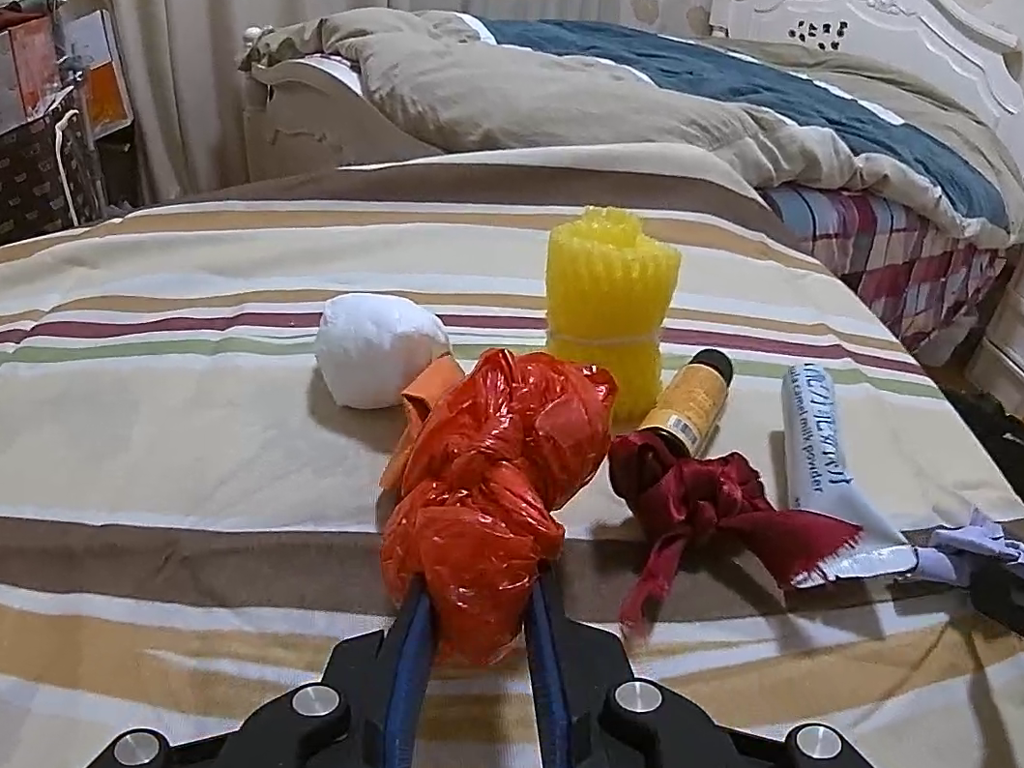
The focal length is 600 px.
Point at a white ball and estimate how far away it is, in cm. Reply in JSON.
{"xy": [377, 342], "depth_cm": 19.6}
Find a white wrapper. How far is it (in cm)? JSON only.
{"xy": [823, 486], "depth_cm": 17.2}
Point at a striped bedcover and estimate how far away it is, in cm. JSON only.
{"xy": [66, 494], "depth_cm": 17.9}
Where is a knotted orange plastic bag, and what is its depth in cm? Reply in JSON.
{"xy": [517, 438], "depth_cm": 12.6}
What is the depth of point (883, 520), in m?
0.159
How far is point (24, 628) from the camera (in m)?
0.140
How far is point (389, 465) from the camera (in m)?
0.182
